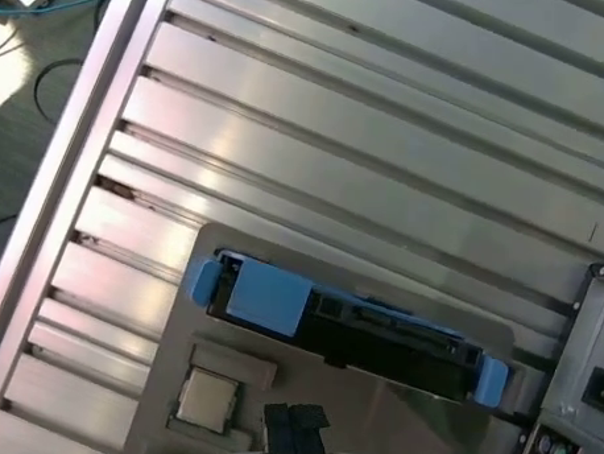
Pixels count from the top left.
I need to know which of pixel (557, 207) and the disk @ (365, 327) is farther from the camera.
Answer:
pixel (557, 207)
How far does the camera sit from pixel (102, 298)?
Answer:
33.5 centimeters
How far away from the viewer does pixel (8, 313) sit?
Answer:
33.0 centimeters
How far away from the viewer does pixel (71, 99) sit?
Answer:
33.7 centimeters
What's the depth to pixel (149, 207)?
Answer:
34.1 centimeters
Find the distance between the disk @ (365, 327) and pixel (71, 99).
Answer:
25.8 centimeters
